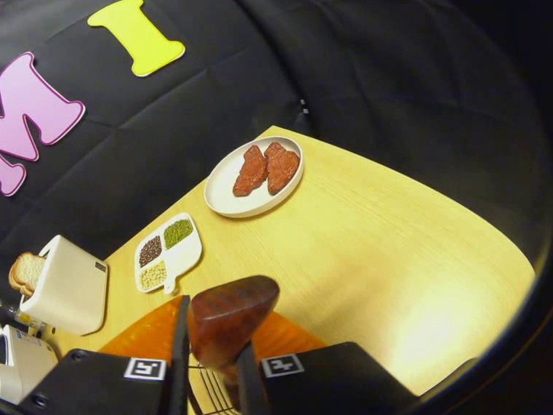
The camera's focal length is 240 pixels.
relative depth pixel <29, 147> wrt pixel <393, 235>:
4.7 cm
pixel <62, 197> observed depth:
41.1 cm
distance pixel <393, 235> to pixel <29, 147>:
75.6 cm
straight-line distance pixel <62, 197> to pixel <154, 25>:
59.5 cm
